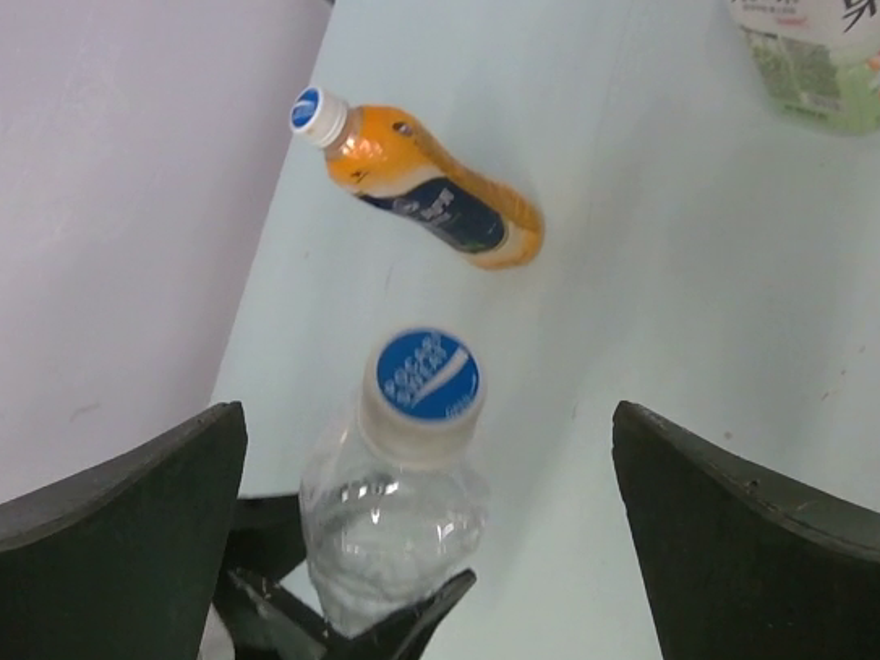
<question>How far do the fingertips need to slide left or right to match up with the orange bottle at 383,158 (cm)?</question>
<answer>Left: 2.8 centimeters</answer>
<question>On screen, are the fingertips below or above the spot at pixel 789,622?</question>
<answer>Above</answer>
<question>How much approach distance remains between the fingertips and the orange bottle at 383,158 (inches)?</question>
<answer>Roughly 9.7 inches</answer>
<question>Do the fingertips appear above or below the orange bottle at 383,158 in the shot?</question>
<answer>Below</answer>
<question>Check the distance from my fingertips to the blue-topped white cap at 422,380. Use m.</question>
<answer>Roughly 0.009 meters</answer>
